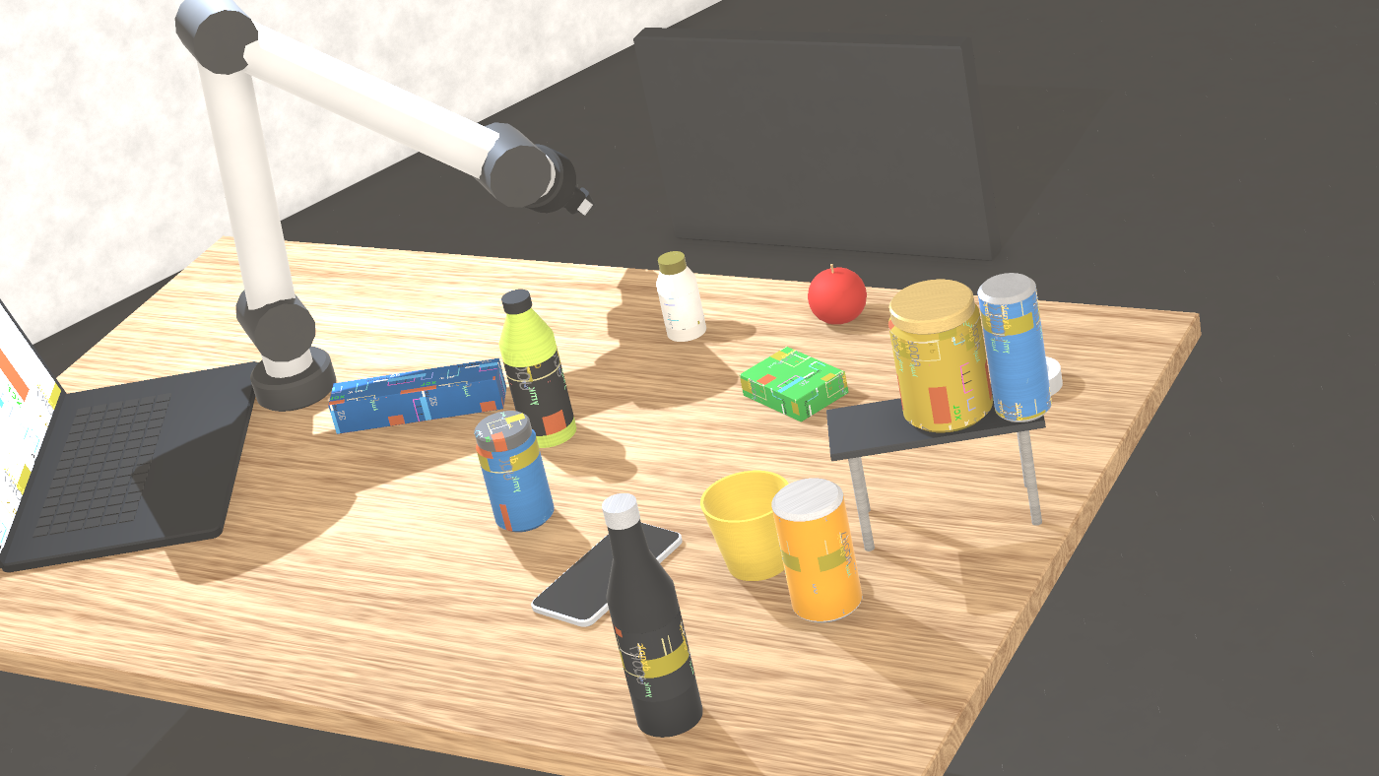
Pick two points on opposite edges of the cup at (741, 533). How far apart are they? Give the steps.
True size: about 10.5 cm
Opposite edges: (739, 578), (745, 471)
Apparent size = sqrt((745 - 739)^2 + (578 - 471)^2) = 107 px
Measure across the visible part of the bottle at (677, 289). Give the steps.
True size: about 10.2 cm
Opposite edges: (670, 252), (688, 340)
Apparent size = sqrt((688 - 670)^2 + (340 - 252)^2) = 90 px
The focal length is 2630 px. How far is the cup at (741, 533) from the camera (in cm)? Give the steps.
Distance = focal length * true size / apparent size = 2630 * 10.5 / 107 = 258.1 cm
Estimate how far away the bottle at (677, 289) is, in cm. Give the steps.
Distance = focal length * true size / apparent size = 2630 * 10.2 / 90 = 298.1 cm
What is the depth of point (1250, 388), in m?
4.334
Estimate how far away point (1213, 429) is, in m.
4.250
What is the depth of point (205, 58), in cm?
274.0
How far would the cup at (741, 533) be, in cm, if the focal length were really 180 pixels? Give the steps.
Distance = focal length * true size / apparent size = 180 * 10.5 / 107 = 17.7 cm
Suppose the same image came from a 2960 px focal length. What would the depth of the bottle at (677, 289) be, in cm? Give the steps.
Distance = focal length * true size / apparent size = 2960 * 10.2 / 90 = 335.5 cm
